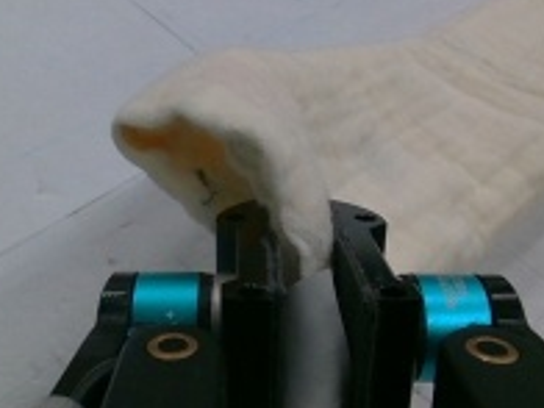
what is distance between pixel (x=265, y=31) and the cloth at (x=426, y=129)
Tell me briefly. Roughly 0.084 meters in a straight line.
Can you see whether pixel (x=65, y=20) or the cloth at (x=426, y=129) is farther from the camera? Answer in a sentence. Pixel (x=65, y=20) is farther.
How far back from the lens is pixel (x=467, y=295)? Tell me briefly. Around 0.082 meters.
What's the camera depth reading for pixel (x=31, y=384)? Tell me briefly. 0.125 meters, roughly.
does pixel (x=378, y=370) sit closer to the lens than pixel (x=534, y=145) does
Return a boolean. true
